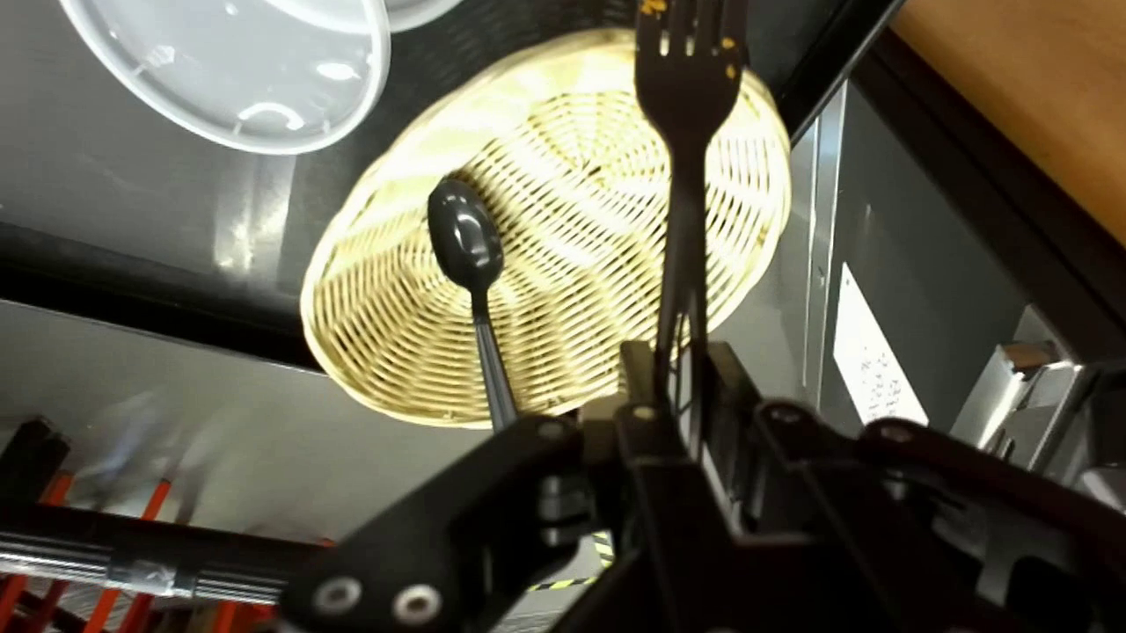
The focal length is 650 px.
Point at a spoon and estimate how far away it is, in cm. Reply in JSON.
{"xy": [466, 236], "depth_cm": 30.7}
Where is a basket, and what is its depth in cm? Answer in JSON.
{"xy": [581, 307], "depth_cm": 34.3}
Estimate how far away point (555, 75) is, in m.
0.23
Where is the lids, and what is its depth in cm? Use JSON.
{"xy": [220, 70], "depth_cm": 26.4}
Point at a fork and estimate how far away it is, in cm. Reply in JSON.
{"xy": [690, 100], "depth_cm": 15.5}
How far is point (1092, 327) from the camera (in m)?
0.48
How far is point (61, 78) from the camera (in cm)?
26.9
